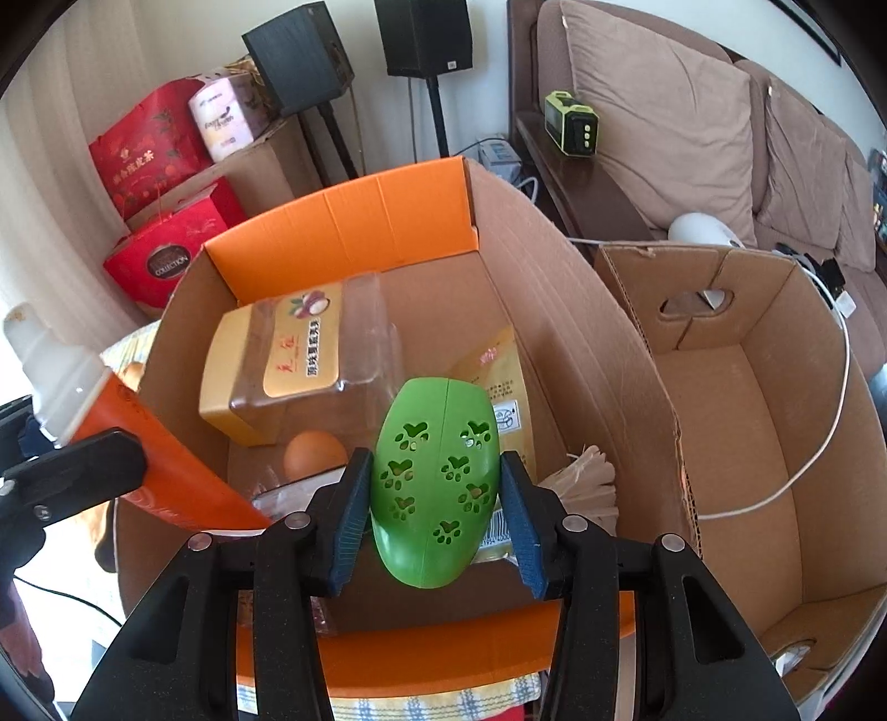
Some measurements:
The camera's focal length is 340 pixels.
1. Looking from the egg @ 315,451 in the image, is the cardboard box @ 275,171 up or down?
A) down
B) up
B)
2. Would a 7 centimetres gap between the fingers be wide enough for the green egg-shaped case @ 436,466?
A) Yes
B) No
A)
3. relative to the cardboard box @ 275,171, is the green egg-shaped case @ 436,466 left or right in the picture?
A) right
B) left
A)
